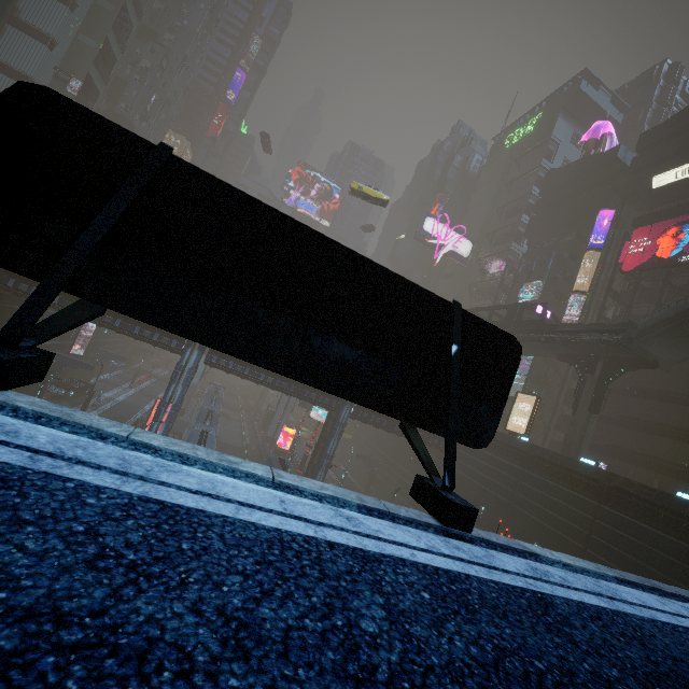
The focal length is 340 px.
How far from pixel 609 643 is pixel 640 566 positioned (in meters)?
23.5

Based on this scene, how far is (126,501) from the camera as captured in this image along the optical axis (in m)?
1.93

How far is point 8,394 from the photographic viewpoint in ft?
8.62

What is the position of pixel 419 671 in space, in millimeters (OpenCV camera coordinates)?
(334, 1461, 1540)

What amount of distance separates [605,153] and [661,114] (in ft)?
171

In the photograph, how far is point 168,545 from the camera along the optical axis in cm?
170

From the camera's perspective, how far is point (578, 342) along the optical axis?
2842cm

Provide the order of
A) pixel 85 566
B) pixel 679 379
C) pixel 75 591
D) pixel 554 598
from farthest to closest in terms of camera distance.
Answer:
1. pixel 679 379
2. pixel 554 598
3. pixel 85 566
4. pixel 75 591

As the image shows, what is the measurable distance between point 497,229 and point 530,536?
62183 millimetres

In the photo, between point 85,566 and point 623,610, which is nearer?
point 85,566

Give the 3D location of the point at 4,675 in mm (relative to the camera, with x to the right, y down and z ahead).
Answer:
(-918, 894, 931)

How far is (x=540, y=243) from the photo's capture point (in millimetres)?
52938

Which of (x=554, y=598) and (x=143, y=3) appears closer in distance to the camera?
(x=554, y=598)

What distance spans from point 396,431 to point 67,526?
108 feet

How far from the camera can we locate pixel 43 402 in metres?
2.75

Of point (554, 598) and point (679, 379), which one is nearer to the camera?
point (554, 598)

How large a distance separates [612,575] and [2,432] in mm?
6592

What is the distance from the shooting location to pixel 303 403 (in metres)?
44.0

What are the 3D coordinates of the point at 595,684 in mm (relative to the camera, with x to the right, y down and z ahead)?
(1445, 1953, 1980)

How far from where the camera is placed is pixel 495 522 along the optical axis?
91.1 ft

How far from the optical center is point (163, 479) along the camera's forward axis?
233 cm

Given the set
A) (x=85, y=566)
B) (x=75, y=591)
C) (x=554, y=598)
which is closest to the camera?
(x=75, y=591)

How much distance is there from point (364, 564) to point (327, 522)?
0.50 m
